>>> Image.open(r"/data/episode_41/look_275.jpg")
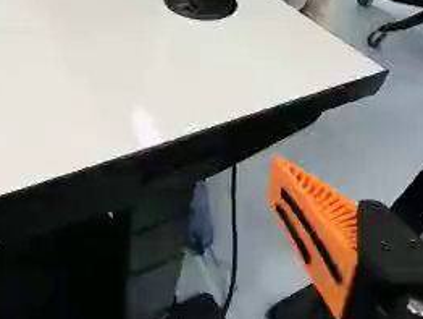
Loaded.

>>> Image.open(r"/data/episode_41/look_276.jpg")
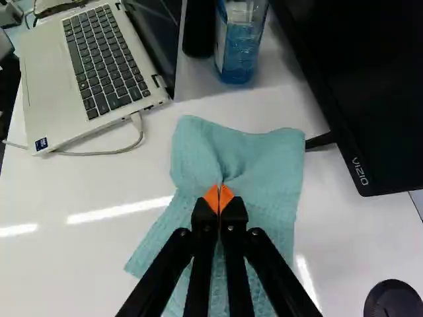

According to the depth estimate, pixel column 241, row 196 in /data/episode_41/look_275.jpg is 122.5 cm from the camera.
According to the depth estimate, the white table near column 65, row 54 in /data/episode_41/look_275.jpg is 35.1 cm from the camera.
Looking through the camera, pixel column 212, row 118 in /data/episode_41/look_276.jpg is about 25.9 cm away.
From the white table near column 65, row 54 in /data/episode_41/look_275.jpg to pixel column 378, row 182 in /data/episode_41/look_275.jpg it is 122.9 cm.
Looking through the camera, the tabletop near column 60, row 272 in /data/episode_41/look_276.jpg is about 18.6 cm away.
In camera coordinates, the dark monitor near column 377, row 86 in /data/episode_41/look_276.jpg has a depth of 14.4 cm.
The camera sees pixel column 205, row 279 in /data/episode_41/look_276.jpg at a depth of 9.1 cm.
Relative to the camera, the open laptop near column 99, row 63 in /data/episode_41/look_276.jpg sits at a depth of 27.7 cm.
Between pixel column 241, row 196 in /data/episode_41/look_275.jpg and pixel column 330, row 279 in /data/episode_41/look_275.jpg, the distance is 107.6 cm.
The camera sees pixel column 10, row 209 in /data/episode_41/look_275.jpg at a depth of 26.1 cm.
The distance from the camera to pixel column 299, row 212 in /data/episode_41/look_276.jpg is 21.5 cm.
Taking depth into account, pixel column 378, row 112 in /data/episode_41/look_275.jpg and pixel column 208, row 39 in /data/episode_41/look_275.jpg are 134.5 cm apart.
